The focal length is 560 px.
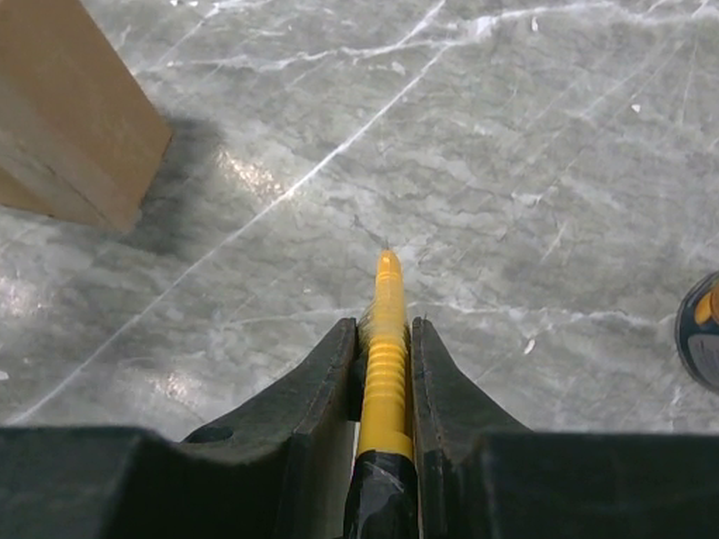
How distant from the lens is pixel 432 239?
311 millimetres

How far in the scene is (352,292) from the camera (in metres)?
0.311

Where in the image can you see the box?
[41,85]

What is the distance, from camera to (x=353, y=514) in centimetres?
8.7

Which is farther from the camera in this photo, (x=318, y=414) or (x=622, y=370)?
(x=622, y=370)

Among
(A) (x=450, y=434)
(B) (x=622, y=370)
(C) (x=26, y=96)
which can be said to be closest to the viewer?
(A) (x=450, y=434)

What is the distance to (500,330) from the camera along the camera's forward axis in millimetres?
309

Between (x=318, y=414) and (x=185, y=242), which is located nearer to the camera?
(x=318, y=414)

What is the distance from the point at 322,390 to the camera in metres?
0.096

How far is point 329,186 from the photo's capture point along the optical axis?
1.029 feet

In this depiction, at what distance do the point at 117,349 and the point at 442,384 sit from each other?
10.34 inches

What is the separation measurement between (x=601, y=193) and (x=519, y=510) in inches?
12.36

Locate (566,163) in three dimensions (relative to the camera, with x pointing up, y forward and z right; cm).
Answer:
(6.1, 31.1, 12.0)

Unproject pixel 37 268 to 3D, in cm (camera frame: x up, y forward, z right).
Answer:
(0.1, 31.6, -17.6)

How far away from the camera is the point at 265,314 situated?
1.023 feet

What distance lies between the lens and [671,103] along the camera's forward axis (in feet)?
1.019

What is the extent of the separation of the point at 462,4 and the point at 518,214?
4.99 inches

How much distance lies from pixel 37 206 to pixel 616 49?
0.323 metres
